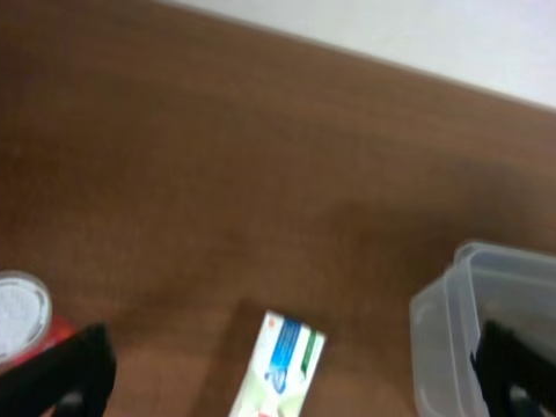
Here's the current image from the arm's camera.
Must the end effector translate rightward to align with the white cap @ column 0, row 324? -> No
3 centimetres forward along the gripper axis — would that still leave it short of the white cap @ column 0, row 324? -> Yes
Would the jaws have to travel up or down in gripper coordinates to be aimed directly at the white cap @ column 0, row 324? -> Down
